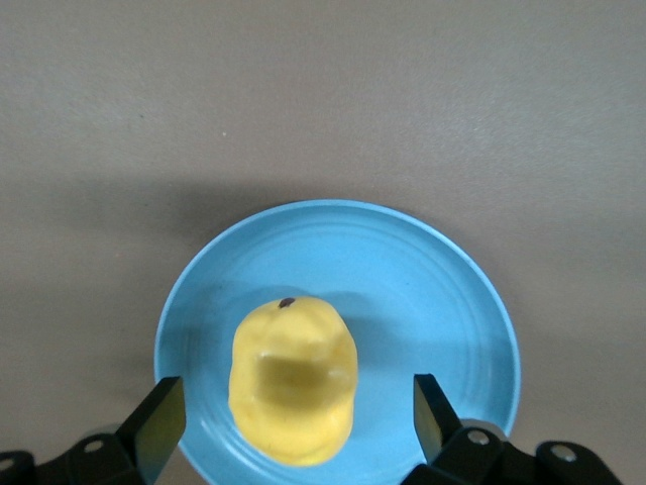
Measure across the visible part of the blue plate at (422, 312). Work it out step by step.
Real size ≈ 19.1 cm
Opposite edges: (156, 342), (516, 342)
Size in the image = 516 - 156 = 360 px
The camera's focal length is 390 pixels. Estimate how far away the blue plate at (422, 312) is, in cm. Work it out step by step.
Depth = focal length * real size / size in the image = 390 * 19.1 / 360 = 20.7 cm
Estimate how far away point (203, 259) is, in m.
0.205
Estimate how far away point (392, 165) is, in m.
0.211
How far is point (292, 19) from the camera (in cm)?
20.3
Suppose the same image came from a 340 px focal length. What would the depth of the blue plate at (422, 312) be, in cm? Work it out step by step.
Depth = focal length * real size / size in the image = 340 * 19.1 / 360 = 18.0 cm
